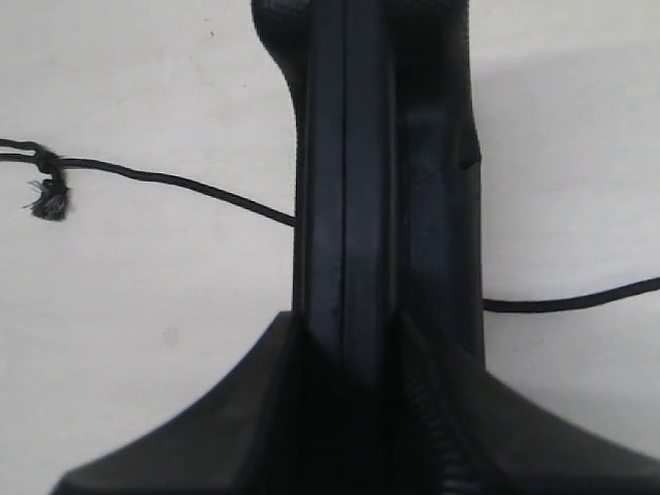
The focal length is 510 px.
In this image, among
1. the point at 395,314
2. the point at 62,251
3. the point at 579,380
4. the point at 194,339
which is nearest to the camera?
the point at 395,314

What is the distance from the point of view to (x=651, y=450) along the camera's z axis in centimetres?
27.6

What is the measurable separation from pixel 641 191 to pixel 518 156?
0.07 meters

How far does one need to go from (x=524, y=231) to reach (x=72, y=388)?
0.38 m

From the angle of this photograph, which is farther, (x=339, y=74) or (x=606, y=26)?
(x=606, y=26)

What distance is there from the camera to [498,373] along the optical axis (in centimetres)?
30.8

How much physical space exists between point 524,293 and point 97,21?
437mm

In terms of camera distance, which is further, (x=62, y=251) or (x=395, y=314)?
(x=62, y=251)

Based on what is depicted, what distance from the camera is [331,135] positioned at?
12.2 centimetres

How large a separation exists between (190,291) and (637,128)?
323 mm

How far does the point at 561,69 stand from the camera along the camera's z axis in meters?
0.32

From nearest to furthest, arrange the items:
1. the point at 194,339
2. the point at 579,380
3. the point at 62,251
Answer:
the point at 579,380
the point at 194,339
the point at 62,251

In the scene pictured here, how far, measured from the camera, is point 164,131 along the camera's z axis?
42.8 cm

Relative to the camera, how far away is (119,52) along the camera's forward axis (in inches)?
18.08

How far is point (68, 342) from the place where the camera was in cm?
43.4

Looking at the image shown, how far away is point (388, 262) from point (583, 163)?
24.4cm

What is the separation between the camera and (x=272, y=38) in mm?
148

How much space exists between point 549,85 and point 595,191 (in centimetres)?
7.3

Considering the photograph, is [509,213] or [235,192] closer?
[509,213]

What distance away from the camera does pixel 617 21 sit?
0.31 meters

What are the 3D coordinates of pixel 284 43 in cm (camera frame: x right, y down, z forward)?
(-1.3, -5.2, 14.8)

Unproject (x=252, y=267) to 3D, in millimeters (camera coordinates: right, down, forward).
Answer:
(-57, 32, 379)

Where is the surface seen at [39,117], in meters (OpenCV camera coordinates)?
(-0.273, -0.102, 0.484)
